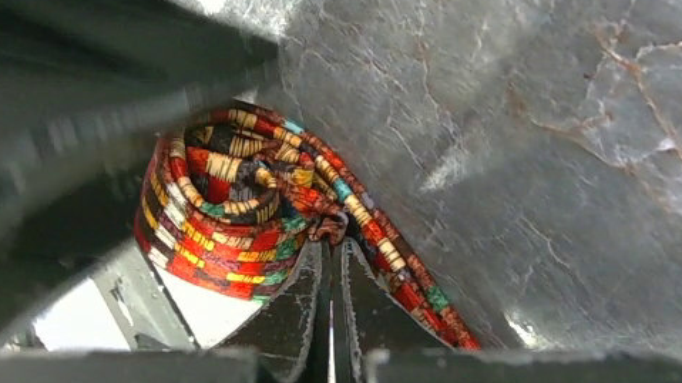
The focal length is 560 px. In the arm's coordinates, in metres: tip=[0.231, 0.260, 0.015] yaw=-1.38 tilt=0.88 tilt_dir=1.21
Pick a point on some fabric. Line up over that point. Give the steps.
Fabric: at (241, 187)
Going straight down, the gripper lands at: (356, 239)
Offset right in the picture ≈ -0.017 m
Offset up in the picture ≈ 0.020 m
Picture right, in the arm's axes = (cos(yaw), sin(yaw)) = (cos(-1.38), sin(-1.38)) = (0.190, -0.982)
Picture up, in the arm's axes = (-sin(yaw), cos(yaw)) = (0.982, 0.190)
Move = offset right × picture right + offset up × picture up = -0.017 × (0.190, -0.982) + 0.020 × (0.982, 0.190) = (0.016, 0.020) m
Goal = tip + move = (0.231, 0.260) + (0.016, 0.020) = (0.247, 0.280) m
Distance to move = √(0.016² + 0.020²) = 0.026 m
Lined up before the move (within 0.02 m)? 0.026 ≥ 0.02, so no
